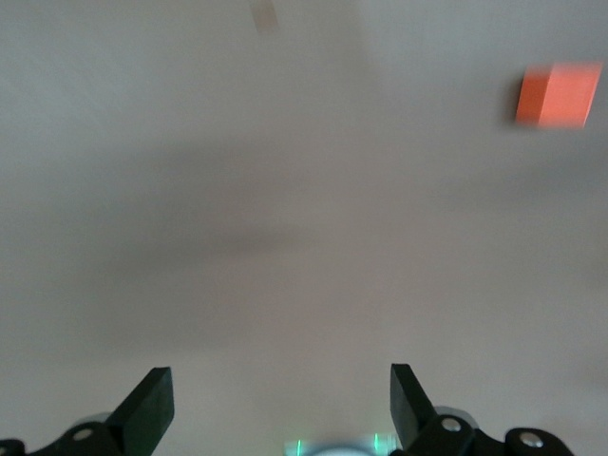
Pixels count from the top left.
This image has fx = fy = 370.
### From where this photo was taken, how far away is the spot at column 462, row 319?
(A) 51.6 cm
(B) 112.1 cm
A

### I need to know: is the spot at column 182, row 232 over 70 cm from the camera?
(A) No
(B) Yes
A

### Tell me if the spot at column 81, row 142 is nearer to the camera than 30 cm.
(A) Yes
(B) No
B

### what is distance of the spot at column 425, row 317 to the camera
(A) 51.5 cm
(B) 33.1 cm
A

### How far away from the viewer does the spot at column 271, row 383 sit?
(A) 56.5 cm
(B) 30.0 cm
A

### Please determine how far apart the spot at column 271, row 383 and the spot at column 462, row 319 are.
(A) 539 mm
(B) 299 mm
B

